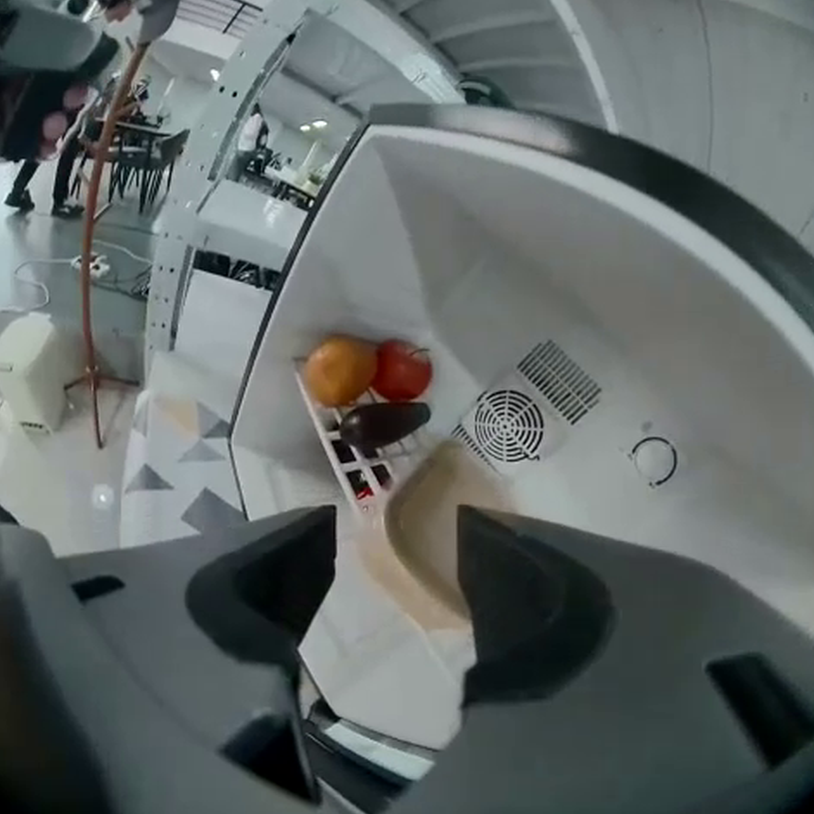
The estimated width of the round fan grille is 8 cm.
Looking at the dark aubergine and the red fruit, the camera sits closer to the dark aubergine.
